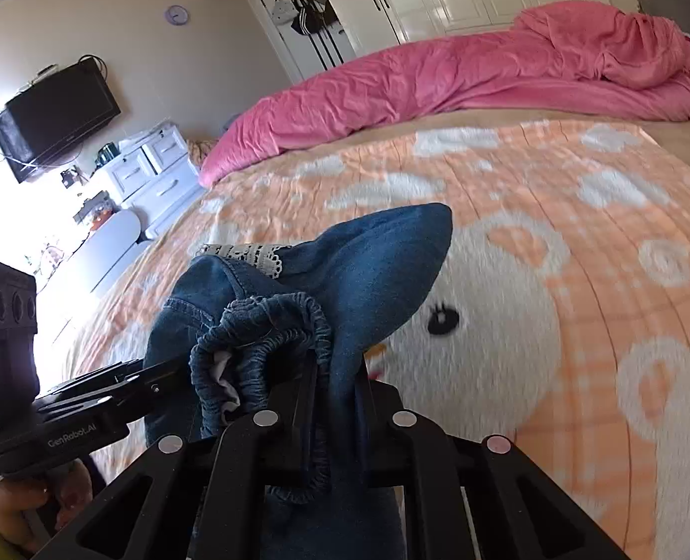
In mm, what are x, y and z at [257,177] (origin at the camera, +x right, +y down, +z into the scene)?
(-216, -257, 715)

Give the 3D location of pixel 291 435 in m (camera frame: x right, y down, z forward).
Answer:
(-0.013, 0.040, 0.071)

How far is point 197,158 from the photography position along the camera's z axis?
151.0 centimetres

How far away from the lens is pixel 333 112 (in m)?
0.72

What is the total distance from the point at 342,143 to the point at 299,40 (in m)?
2.94

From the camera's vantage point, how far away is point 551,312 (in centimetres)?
19.3

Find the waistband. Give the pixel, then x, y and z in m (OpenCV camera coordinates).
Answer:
[281, 333], at (-0.025, 0.021, 0.121)

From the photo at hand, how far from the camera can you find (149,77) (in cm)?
147.6

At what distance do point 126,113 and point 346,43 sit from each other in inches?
88.48

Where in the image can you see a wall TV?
[52,119]

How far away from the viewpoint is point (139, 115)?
58.03 inches

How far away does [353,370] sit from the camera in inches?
4.15

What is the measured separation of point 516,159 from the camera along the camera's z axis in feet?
1.18

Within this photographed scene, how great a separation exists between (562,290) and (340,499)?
219mm

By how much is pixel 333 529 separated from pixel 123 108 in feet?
7.34

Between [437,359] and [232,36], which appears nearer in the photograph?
[437,359]

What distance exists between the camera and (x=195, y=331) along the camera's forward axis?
0.15 meters

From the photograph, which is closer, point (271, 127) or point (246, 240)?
point (246, 240)

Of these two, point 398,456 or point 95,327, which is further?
point 95,327
